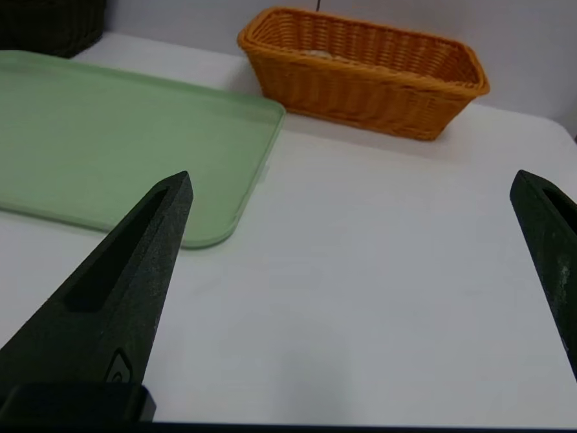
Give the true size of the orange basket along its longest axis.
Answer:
about 26.8 centimeters
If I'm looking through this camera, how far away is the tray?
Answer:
about 41.8 centimeters
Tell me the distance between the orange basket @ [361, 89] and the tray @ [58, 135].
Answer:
about 32.2 centimeters
